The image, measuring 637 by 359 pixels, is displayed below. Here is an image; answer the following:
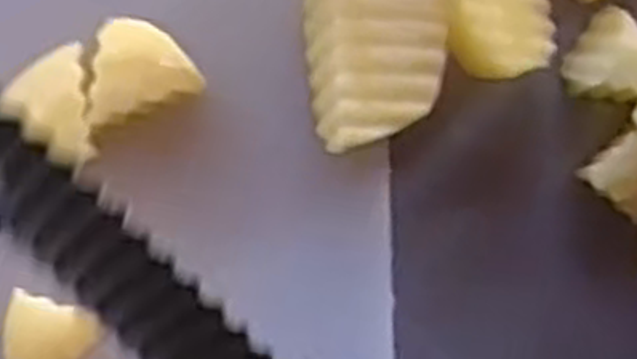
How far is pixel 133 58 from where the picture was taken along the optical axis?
0.35 metres

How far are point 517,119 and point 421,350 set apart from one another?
80mm

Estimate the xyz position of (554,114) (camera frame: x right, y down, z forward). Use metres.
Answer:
(0.076, -0.021, 0.393)

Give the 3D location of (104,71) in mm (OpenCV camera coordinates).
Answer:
(-62, -31, 346)

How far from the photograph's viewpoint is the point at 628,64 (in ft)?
1.23

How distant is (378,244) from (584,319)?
79 millimetres

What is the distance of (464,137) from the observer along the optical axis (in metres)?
0.39

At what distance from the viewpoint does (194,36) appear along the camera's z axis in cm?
36.4

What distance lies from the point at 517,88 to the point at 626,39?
0.04 meters

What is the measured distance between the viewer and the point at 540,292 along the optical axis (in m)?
0.40

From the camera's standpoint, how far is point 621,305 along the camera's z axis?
40.3 centimetres

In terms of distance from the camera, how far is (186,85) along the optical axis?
35.5cm

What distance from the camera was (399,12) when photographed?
351 millimetres

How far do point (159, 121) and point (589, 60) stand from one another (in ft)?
0.45

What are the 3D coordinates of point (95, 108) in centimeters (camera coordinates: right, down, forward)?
(-6.4, -2.0, 34.5)

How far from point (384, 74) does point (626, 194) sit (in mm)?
91

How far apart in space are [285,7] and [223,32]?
21 millimetres

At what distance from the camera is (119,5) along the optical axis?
0.36 m
